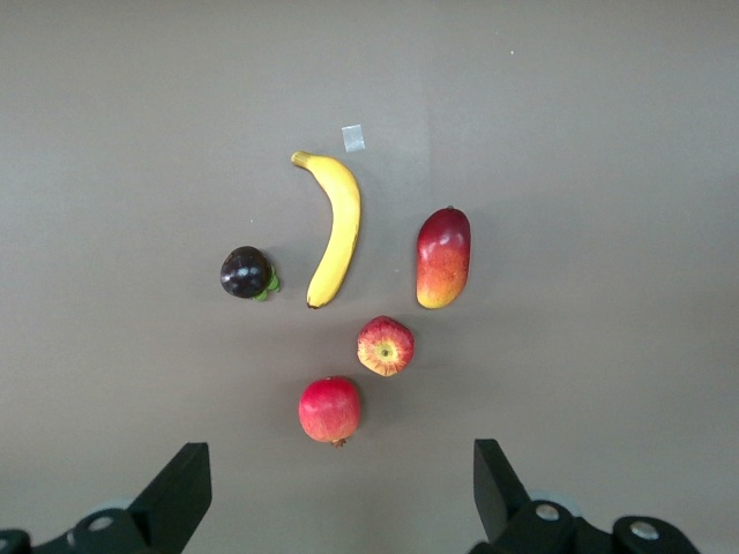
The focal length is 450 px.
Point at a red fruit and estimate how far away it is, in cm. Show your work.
Position in the image: (329, 410)
Opposite edges: (329, 377), (329, 441)
Span in the image = 441 − 377 = 64 px
Physical span ≈ 7.6 cm
Distance from the camera = focal length × physical span ÷ span in the image = 450 × 7.6 ÷ 64 = 53.4 cm
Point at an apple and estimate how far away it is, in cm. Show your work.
Position in the image: (386, 343)
Opposite edges: (360, 332), (410, 360)
Span in the image = √((410 − 360)² + (360 − 332)²) = 57 px
Physical span ≈ 6.7 cm
Distance from the camera = focal length × physical span ÷ span in the image = 450 × 6.7 ÷ 57 = 52.9 cm
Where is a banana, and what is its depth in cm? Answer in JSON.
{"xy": [337, 181], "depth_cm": 52.5}
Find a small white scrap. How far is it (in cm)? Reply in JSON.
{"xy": [352, 133], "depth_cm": 54.8}
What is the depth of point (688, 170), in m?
0.549
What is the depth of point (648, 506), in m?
0.616
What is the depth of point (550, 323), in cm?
57.9
